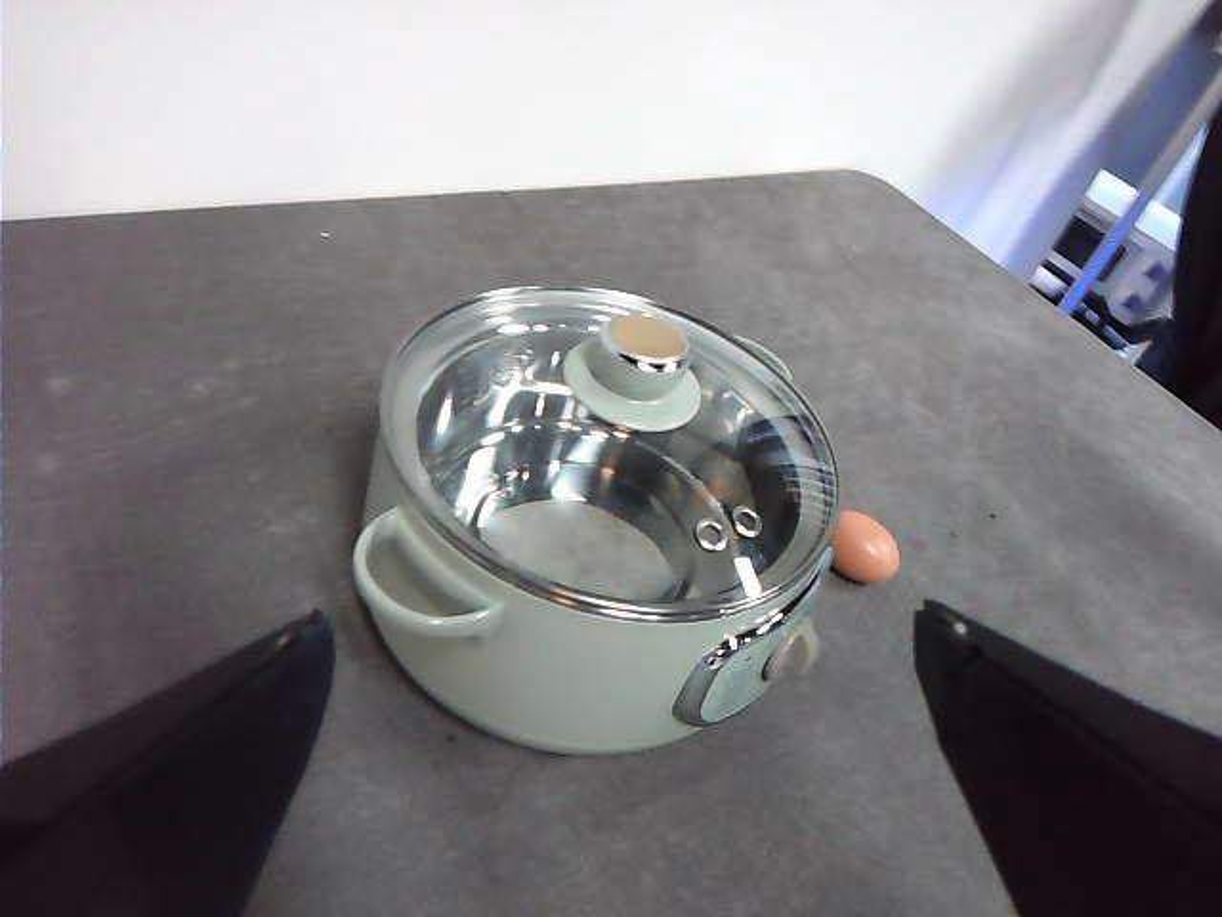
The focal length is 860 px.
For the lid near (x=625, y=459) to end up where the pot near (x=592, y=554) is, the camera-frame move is 2 cm to the left, 6 cm down and 2 cm back.
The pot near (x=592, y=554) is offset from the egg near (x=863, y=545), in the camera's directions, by 18 cm to the left, 0 cm down and 5 cm back.
